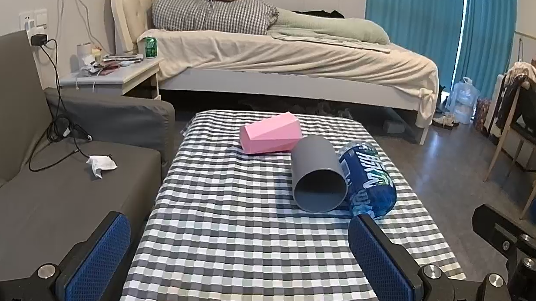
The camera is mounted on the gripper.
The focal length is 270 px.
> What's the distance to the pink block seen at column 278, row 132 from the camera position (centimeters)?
44.4 cm
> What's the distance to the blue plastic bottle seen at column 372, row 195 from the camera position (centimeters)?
29.3 cm
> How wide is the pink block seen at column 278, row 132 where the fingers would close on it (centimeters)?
5.8 cm
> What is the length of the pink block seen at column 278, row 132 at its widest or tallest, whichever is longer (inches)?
4.1 in
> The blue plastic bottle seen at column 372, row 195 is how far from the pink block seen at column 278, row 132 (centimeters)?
19.6 cm
